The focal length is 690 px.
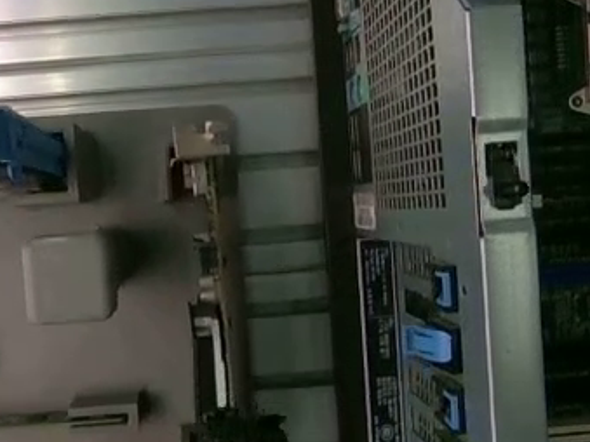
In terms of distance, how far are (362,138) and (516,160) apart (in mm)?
129

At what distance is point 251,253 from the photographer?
1.221 feet

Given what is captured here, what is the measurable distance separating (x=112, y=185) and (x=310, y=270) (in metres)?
0.12

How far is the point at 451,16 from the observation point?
220mm

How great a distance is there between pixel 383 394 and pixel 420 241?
129 millimetres

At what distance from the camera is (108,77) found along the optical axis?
0.36 meters

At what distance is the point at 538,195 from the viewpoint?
35.1 cm

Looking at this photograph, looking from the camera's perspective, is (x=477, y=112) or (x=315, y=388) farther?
(x=315, y=388)

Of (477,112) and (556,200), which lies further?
(556,200)

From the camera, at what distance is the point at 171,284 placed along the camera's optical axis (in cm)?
36.1

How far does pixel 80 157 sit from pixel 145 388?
0.419ft

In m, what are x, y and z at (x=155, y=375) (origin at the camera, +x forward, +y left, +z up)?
(0.359, 0.074, -0.082)

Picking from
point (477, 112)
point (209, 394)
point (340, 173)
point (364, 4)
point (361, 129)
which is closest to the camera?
point (477, 112)

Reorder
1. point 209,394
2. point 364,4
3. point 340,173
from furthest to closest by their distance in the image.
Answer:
point 340,173
point 364,4
point 209,394

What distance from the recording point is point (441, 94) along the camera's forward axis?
23.3cm

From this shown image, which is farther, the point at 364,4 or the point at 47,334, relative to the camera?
the point at 47,334

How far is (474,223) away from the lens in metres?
0.21

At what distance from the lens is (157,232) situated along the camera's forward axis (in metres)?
0.36

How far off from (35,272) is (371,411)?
0.21 meters

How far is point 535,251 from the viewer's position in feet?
0.70

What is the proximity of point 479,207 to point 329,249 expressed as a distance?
156 millimetres

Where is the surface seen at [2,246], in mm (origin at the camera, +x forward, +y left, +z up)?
(345, 154, -13)

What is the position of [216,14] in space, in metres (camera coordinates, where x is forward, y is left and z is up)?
(0.368, 0.042, 0.111)
